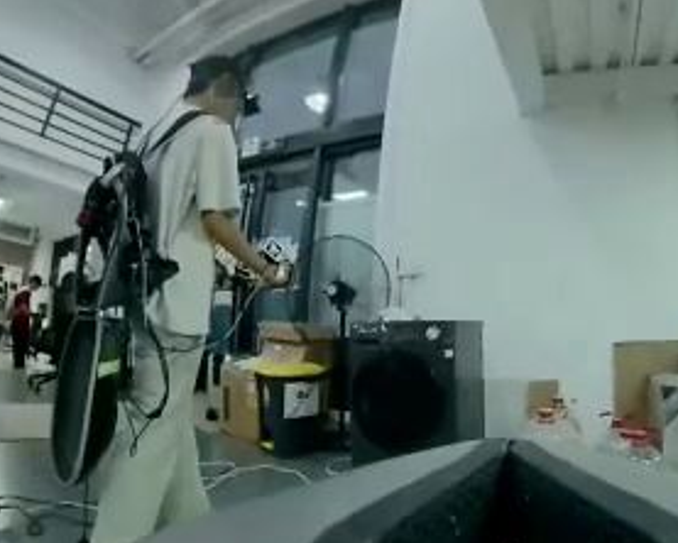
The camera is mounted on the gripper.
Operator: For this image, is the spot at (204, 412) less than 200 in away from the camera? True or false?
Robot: True
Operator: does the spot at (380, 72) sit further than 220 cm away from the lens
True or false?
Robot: True
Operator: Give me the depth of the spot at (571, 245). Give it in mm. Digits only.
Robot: 2007
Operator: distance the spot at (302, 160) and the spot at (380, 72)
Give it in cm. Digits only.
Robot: 122.2
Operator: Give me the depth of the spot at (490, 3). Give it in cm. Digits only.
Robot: 152.4
